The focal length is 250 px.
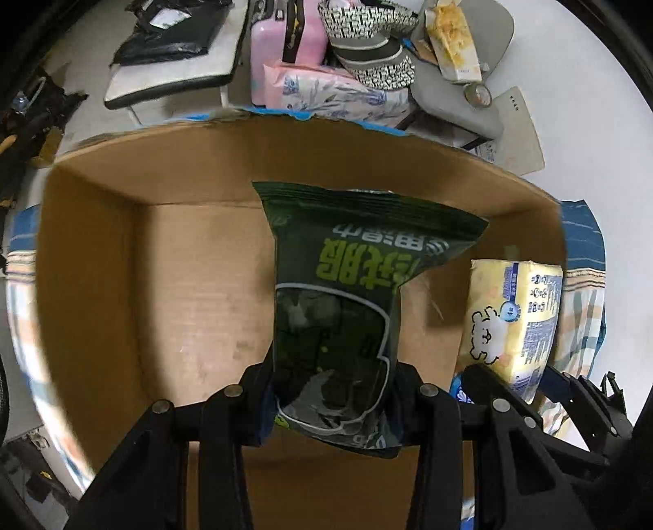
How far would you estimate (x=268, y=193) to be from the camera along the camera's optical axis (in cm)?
8.1

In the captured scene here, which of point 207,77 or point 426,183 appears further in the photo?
point 207,77

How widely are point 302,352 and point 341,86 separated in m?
0.777

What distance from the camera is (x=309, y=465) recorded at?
18.6cm

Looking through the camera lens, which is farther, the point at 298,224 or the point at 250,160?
the point at 250,160

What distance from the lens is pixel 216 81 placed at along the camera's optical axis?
0.463 metres

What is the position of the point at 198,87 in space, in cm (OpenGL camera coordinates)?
(-35.4, 50.6, -46.0)

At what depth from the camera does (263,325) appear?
0.188 m

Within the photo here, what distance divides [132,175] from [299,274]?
12.4 centimetres

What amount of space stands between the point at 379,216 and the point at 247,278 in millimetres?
134

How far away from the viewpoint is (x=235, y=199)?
0.565ft

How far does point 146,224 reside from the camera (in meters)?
0.158

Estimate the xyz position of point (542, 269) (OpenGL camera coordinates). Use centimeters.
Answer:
(10.2, 0.3, -8.8)

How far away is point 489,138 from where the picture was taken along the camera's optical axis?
2.263ft

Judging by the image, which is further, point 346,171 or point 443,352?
point 443,352

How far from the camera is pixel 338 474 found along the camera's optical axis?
0.174 meters

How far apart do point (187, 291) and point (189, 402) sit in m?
0.100

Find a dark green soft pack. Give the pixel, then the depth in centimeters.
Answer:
[334, 310], 8.1 centimeters

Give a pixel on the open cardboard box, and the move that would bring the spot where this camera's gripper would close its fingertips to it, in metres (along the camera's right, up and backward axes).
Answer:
(171, 260), offset (-0.123, 0.046, -0.036)
